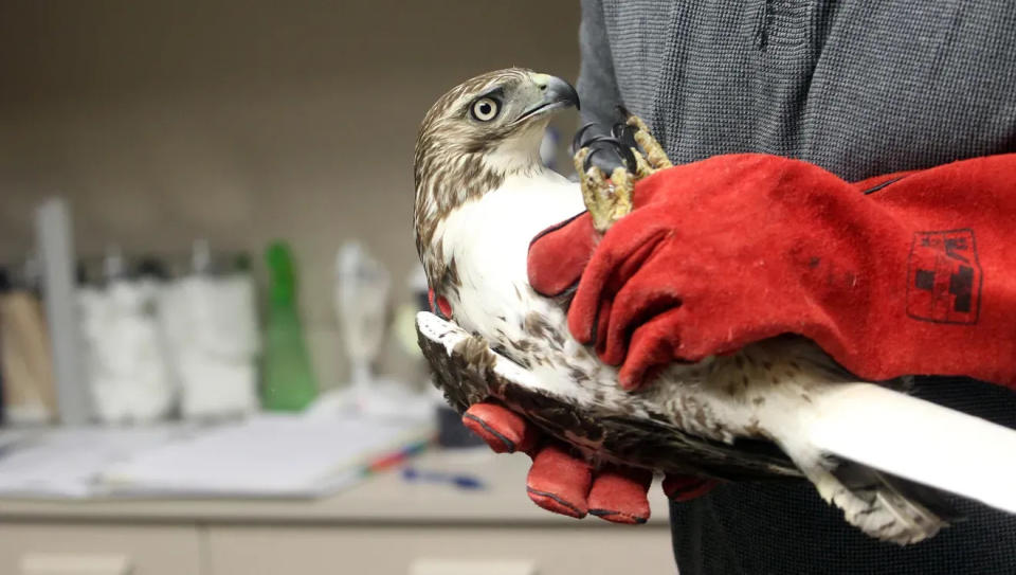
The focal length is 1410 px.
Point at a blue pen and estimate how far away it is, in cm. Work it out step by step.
Pixel: (442, 479)
Edges: (402, 472), (485, 486)
Size in pixels = √((485 − 402)² + (486 − 472)²) = 84 px
Real size ≈ 8.8 cm
Distance = focal length × real size ÷ size in pixels = 1410 × 8.8 ÷ 84 = 147.7 cm
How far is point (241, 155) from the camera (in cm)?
188.0
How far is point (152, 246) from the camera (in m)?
1.93
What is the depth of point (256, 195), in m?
1.88
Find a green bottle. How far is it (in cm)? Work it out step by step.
Pixel: (285, 339)
Edges: (278, 241), (289, 409)
Size in pixels = √((289 − 278)² + (409 − 241)²) = 168 px
Real size ≈ 21.9 cm
Distance = focal length × real size ÷ size in pixels = 1410 × 21.9 ÷ 168 = 183.8 cm
